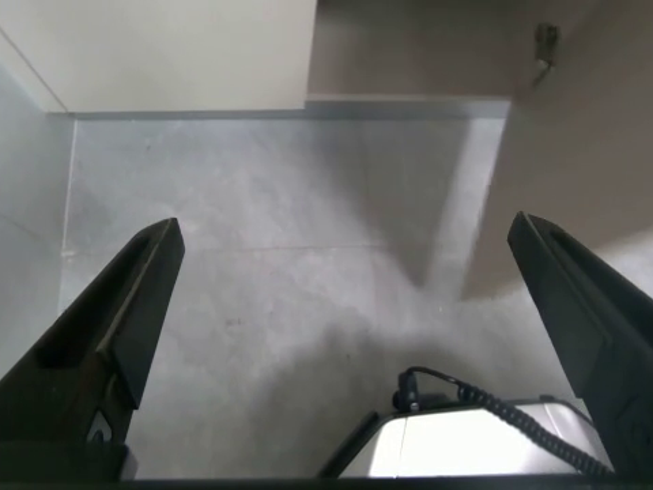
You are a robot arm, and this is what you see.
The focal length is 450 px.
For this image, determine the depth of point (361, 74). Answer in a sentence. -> Relative to the camera, point (361, 74) sits at a depth of 0.711 metres.
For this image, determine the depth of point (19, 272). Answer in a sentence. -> Relative to the camera, point (19, 272) sits at a depth of 0.620 metres.
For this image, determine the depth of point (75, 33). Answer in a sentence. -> Relative to the camera, point (75, 33) sits at a depth of 0.525 metres.
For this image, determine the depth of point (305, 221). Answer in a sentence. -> Relative to the camera, point (305, 221) sits at a depth of 0.803 metres.
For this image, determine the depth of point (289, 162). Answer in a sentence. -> Relative to the camera, point (289, 162) sits at a depth of 0.826 metres.
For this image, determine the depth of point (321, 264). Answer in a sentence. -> Relative to the camera, point (321, 264) sits at a depth of 0.787 metres.
